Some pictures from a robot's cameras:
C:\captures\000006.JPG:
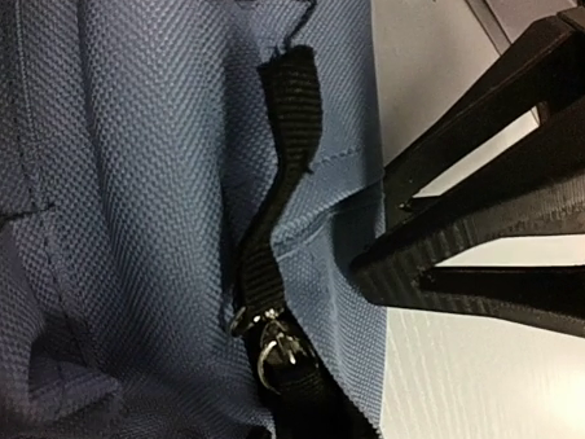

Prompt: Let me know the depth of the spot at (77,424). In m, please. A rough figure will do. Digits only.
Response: 0.08

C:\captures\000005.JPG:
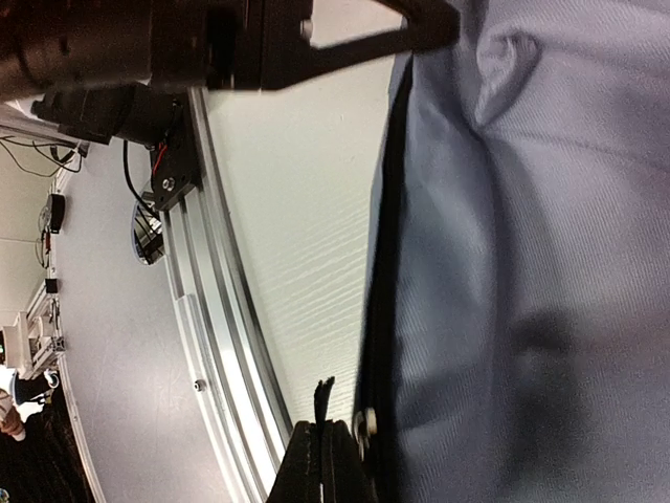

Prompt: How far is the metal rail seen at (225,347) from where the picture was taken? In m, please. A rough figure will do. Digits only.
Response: 0.29

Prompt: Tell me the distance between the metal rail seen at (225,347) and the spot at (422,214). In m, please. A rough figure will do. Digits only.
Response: 0.21

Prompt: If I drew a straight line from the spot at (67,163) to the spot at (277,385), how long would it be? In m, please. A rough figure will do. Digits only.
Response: 0.59

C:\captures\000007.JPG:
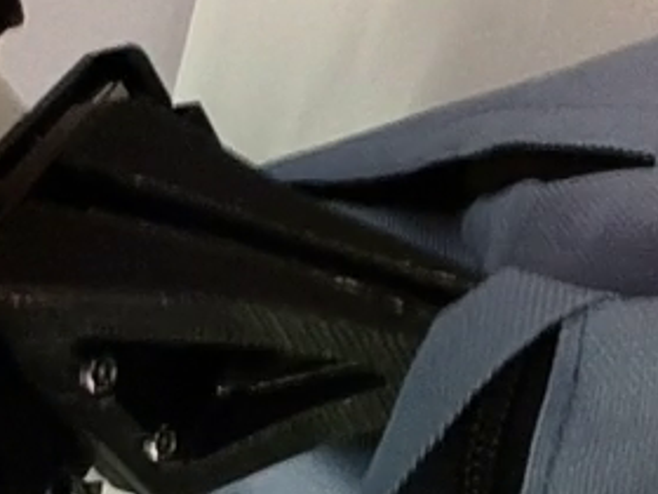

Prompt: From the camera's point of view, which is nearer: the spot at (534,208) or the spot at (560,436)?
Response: spot at (560,436)

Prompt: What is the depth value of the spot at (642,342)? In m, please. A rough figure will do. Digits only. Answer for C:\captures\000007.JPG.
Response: 0.11

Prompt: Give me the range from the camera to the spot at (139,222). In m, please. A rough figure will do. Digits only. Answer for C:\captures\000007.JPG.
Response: 0.13

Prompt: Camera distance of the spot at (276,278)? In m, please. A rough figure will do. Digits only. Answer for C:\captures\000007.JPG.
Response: 0.12

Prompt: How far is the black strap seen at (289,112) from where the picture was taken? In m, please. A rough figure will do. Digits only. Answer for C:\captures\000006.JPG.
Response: 0.08

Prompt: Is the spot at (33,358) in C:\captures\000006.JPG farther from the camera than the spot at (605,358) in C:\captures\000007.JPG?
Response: No

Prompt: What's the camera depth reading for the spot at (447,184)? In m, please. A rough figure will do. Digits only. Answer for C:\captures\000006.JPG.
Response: 0.15

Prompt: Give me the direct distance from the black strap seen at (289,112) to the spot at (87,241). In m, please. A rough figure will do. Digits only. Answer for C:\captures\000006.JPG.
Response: 0.05

